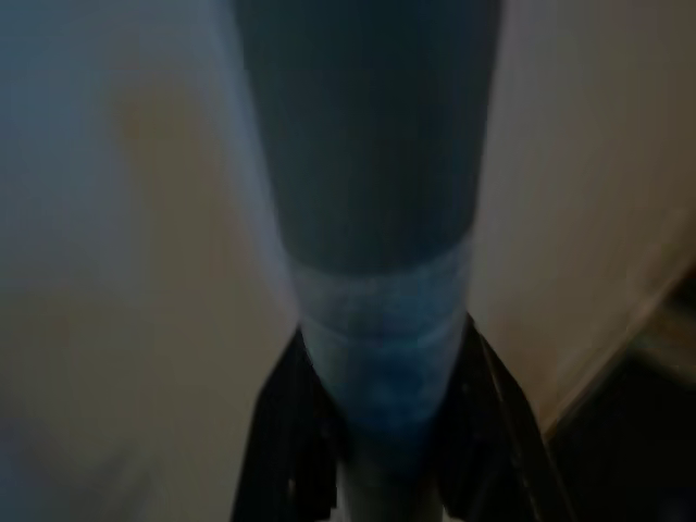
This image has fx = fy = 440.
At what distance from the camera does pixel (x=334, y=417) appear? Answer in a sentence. From where the picture was taken, pixel (x=334, y=417) is about 68 mm away.
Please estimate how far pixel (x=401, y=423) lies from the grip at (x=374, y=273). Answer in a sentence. Between pixel (x=401, y=423) and the grip at (x=374, y=273), the distance is 27 mm.
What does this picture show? A dim, blurry close-up of a dark blue-green cylindrical object with a paler blue lower section, between two black gripper fingers.
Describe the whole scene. A dark, rounded object comes down from the top of the view and narrows toward two black fingers at the bottom, with a lighter bluish band on its lower part. Behind it is a plain, dimly lit pale surface, with a very dark area at the lower right. The whole image is dark and blurry.
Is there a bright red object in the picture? No, nothing bright red.
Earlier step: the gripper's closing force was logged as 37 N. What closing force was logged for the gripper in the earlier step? 37 N
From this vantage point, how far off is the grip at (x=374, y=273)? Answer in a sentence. The camera sees the grip at (x=374, y=273) at a depth of 53 mm.
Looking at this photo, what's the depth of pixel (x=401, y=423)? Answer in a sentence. Measured from the camera, pixel (x=401, y=423) is 67 mm away.
